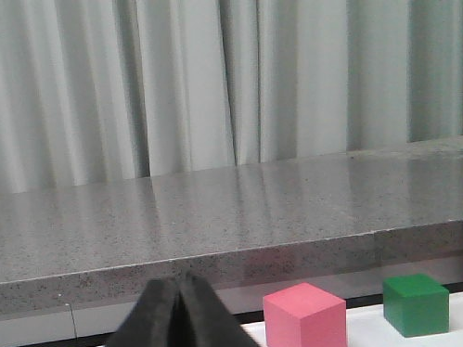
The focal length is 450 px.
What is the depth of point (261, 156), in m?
1.203
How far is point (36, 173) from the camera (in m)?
1.193
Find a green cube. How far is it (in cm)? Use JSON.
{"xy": [417, 303], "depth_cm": 49.0}
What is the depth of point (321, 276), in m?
0.565
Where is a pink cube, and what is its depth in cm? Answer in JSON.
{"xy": [305, 325], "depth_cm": 45.4}
